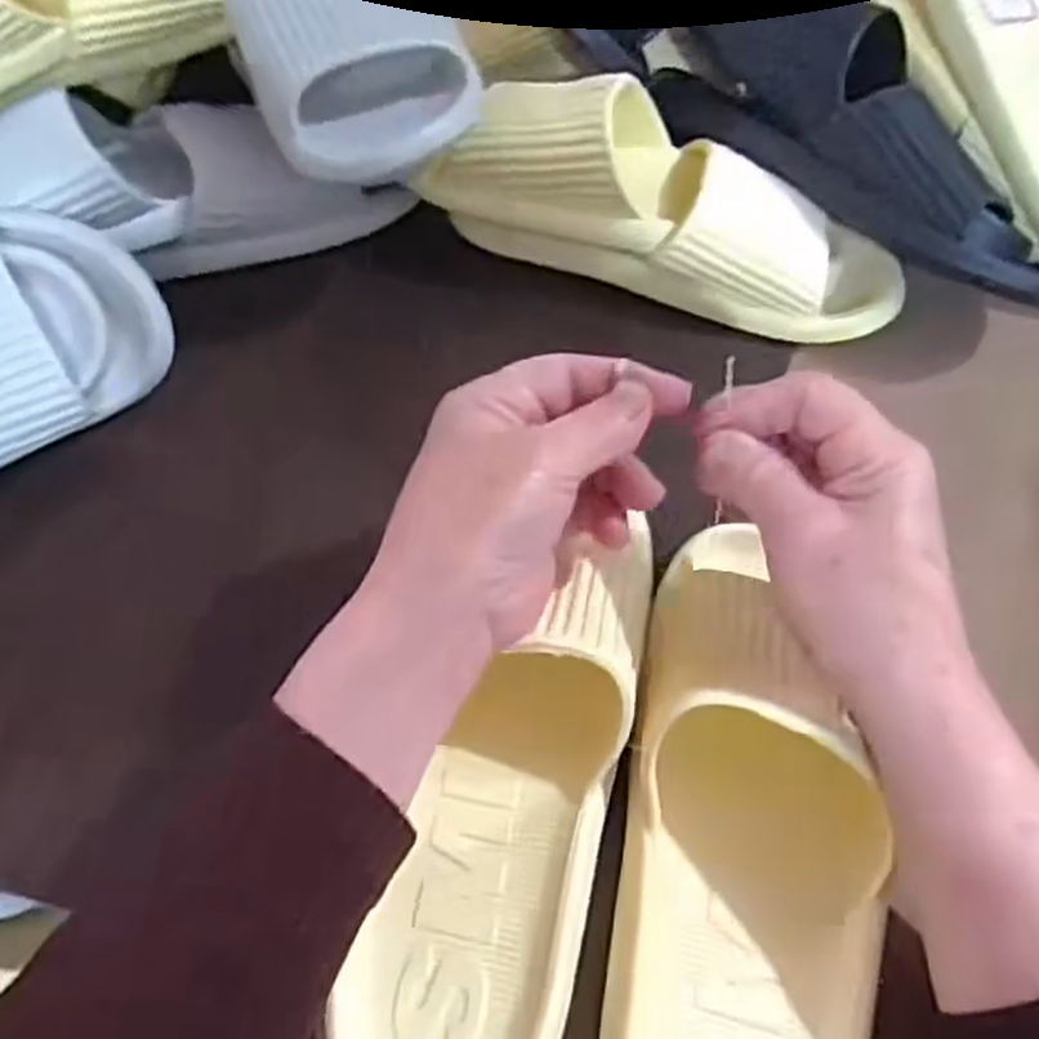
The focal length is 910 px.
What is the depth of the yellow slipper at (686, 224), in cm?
50.6
